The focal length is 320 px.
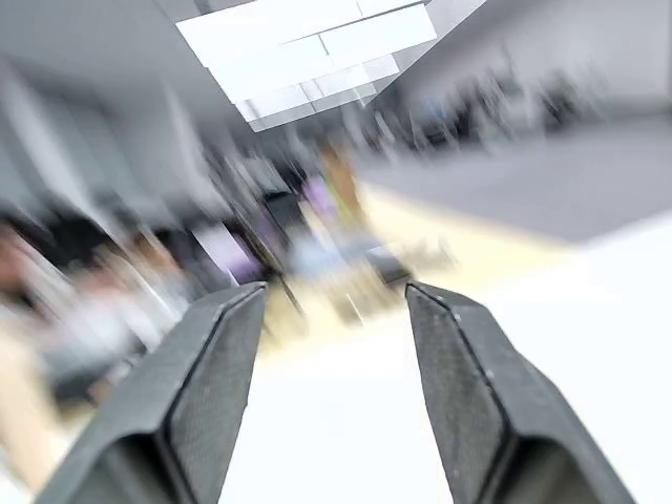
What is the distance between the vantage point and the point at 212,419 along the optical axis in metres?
0.065

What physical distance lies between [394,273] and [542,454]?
67.0 cm

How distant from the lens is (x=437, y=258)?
72.3 centimetres

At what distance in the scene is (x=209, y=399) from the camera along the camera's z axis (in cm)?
6.4

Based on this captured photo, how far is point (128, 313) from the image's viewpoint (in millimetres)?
649

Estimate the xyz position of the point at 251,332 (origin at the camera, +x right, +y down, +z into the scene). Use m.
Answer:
(-0.023, 0.017, 0.088)

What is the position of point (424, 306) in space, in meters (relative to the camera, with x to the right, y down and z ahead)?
(0.024, 0.010, 0.086)

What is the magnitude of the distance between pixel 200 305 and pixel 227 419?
0.088 feet

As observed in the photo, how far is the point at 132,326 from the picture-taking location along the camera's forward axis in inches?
24.81

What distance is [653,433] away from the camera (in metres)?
0.260

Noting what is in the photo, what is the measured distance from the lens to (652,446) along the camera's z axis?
0.250 meters

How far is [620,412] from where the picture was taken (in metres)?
0.287

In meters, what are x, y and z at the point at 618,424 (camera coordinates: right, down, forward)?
(0.249, 0.135, 0.277)

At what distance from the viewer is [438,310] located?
76 mm

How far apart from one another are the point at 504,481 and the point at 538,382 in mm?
18

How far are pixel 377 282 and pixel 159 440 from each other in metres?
0.665

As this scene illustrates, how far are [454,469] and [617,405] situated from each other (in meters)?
0.336

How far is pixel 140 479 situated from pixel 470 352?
2.47 inches
